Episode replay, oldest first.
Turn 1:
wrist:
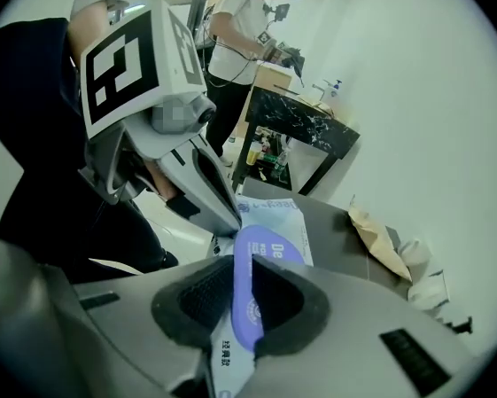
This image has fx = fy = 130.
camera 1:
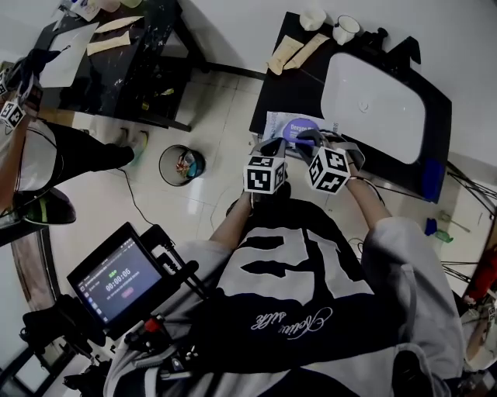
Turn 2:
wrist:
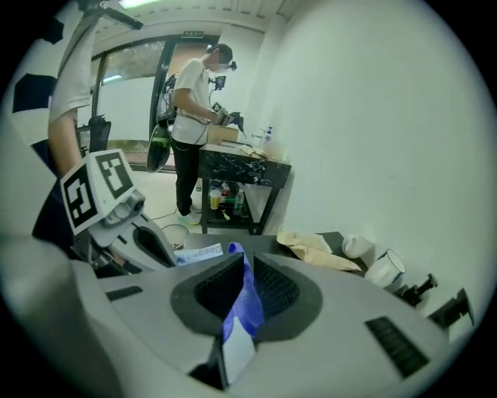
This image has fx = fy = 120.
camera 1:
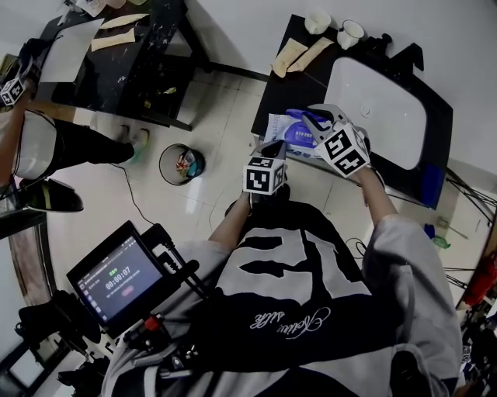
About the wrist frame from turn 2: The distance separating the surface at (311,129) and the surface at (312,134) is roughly 2.8 cm.
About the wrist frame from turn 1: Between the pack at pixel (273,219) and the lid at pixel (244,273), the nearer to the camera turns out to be the lid.
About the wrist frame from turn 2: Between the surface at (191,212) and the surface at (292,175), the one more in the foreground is the surface at (292,175).
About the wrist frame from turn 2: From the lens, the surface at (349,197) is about 32.4 cm away.
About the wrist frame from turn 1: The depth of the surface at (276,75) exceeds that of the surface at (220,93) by 37.2 cm.
